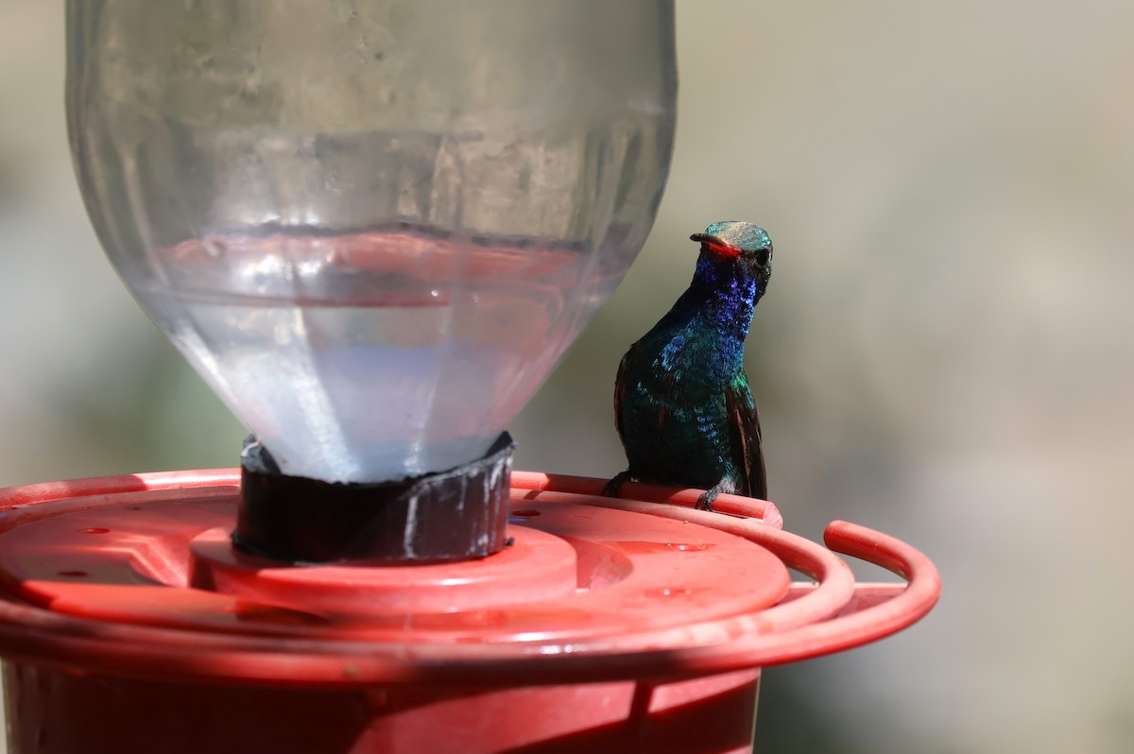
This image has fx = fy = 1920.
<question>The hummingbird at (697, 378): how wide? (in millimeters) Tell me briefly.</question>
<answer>To fit around the hummingbird at (697, 378), the fingers should spread 32 mm.</answer>
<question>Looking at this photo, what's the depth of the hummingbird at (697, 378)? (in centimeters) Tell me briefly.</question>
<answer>Looking through the camera, the hummingbird at (697, 378) is about 46.0 cm away.</answer>
